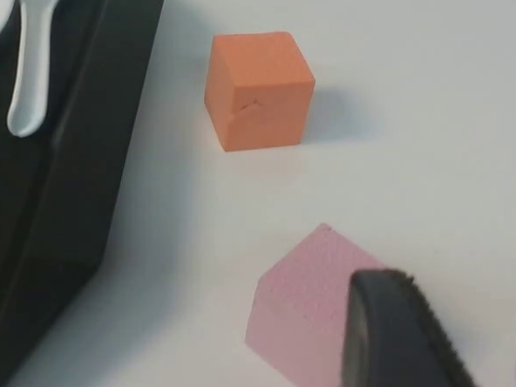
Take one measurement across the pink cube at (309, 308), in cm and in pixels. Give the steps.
Real size ≈ 4.9 cm
Edge pixels: (285, 377), (337, 232)
Apparent size = √((337 - 285)² + (377 - 232)²) = 154 px
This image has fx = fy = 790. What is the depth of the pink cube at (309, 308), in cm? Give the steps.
Distance = focal length × real size / apparent size = 790 × 4.9 / 154 = 25.1 cm
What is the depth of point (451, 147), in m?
0.337
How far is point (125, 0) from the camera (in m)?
0.381
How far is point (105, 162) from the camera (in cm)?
29.7
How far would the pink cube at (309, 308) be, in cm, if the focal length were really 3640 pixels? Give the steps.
Distance = focal length × real size / apparent size = 3640 × 4.9 / 154 = 115.8 cm
